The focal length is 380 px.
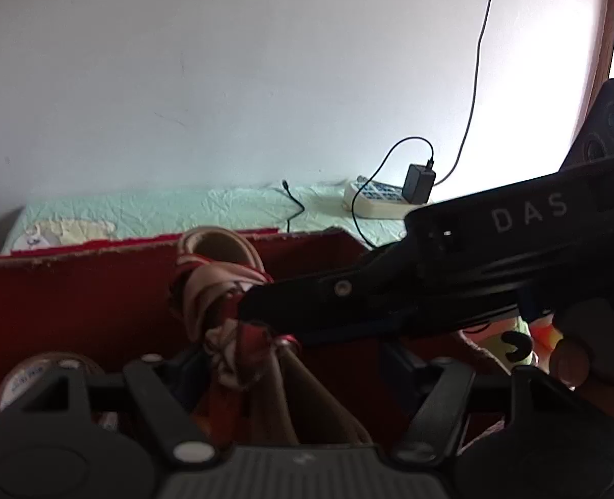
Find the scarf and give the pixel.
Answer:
(234, 349)

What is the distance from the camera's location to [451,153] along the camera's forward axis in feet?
2.97

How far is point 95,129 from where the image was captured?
51.9 centimetres

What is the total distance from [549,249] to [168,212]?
22.14 inches

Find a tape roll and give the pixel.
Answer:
(22, 380)

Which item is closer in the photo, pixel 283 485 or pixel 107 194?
pixel 283 485

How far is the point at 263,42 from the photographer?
22.54 inches

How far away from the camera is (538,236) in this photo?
0.223ft

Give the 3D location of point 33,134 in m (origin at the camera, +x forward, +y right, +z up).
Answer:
(0.468, -0.436, 0.183)

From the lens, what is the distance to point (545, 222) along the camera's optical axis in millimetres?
68

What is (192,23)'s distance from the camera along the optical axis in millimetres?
504

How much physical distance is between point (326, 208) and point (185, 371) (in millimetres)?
581

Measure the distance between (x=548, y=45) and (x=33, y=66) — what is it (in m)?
1.30

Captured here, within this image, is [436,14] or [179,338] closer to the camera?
[179,338]

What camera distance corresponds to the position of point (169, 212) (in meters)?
0.56

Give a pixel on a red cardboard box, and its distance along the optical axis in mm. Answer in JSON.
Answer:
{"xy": [56, 298], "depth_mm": 204}

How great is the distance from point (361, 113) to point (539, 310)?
0.70m

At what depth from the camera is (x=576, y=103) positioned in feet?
3.58

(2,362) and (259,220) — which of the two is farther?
(259,220)

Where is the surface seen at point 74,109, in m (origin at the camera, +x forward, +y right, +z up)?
(0.486, -0.366, 0.220)
